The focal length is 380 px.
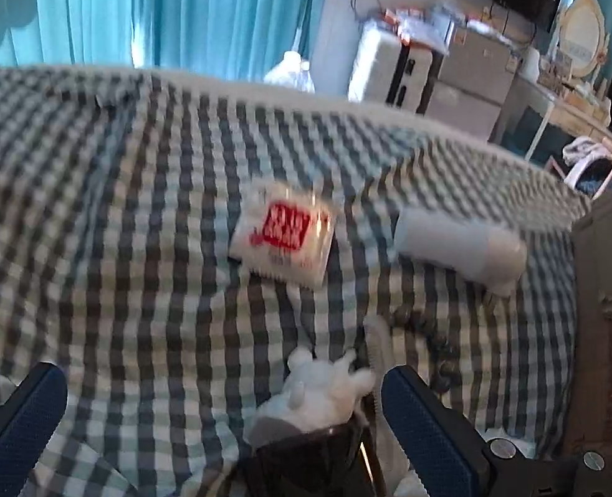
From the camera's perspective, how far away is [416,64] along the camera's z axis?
1.456 m

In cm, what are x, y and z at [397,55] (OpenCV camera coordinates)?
(41.5, -79.3, 143.5)

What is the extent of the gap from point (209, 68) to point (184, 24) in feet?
0.965

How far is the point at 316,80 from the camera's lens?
6.290ft

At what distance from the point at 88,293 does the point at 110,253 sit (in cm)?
2.8

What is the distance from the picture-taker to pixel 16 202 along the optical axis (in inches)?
8.04

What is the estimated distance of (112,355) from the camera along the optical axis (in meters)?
0.196

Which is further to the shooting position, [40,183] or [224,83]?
[224,83]

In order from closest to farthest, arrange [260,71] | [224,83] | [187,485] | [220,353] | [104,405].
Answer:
[187,485] < [104,405] < [220,353] < [224,83] < [260,71]

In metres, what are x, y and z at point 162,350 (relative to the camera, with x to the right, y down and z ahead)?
(-0.080, 0.059, 0.203)

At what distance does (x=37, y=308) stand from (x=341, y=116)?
0.310 meters

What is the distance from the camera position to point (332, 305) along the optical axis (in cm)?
23.1

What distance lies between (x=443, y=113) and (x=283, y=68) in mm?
755

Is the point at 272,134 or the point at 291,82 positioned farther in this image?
the point at 291,82

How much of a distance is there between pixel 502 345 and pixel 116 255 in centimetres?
27.0

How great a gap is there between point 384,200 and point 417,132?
0.136 meters

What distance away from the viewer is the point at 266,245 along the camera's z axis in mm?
228

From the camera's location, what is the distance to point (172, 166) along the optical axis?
26.4 centimetres

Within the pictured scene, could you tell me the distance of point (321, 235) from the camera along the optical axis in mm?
243

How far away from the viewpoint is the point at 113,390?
0.183 meters

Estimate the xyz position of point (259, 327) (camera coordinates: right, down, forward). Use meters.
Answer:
(-0.027, 0.047, 0.222)

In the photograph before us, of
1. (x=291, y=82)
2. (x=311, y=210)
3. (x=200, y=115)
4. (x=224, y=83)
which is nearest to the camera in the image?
(x=311, y=210)

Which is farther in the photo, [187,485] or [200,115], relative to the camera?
[200,115]
